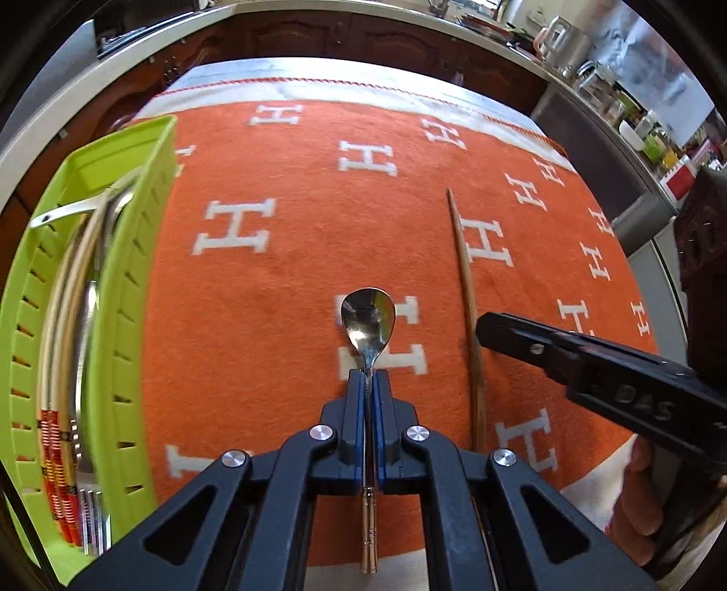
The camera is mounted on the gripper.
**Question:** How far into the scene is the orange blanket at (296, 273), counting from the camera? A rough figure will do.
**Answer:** The camera is 0.15 meters from the orange blanket at (296, 273).

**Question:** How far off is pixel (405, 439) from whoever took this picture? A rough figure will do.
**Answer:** The camera is 0.08 meters from pixel (405, 439).

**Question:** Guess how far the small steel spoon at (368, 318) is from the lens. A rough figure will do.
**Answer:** The small steel spoon at (368, 318) sits about 0.14 meters away.

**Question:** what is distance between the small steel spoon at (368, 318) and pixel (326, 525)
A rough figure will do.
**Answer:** Roughly 0.11 meters.

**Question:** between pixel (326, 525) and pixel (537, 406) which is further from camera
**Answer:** It would be pixel (537, 406).

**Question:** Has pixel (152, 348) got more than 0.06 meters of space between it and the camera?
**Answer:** yes

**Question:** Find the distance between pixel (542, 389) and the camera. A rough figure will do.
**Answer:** Around 0.15 meters.

